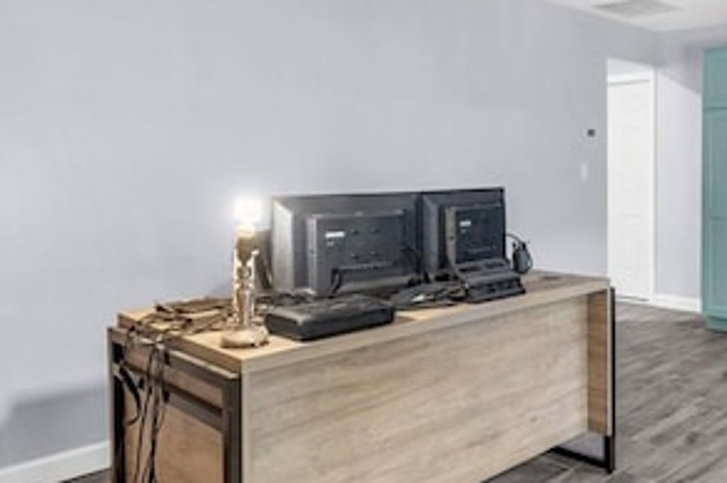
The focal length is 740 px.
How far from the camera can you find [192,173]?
3.42m

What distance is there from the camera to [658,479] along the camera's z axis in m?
2.87

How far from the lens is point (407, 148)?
4.16 m

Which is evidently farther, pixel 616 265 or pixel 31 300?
pixel 616 265

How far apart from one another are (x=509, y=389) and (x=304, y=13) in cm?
214

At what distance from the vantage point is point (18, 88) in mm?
2986

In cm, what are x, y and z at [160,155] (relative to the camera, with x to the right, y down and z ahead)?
(-85, -38, 333)

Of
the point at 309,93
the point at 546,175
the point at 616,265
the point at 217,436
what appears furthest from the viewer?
the point at 616,265

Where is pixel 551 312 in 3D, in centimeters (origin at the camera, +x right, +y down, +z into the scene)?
(74, 27, 282)

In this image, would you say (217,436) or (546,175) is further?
(546,175)

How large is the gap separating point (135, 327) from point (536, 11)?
356cm

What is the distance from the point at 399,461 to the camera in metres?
2.36

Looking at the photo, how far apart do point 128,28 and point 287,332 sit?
1.79 m

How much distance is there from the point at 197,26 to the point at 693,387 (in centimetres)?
317

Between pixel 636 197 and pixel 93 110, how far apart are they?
4689 millimetres

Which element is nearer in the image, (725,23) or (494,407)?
(494,407)

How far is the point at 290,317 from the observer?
207 centimetres

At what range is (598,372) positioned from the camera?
2941 millimetres

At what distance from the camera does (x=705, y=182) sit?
5200mm

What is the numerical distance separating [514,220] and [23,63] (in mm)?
2946

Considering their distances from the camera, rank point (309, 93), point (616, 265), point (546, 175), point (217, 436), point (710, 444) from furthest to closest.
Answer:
point (616, 265), point (546, 175), point (309, 93), point (710, 444), point (217, 436)

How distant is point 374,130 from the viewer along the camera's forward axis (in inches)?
158

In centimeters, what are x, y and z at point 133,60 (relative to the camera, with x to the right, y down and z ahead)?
(-95, -77, 323)
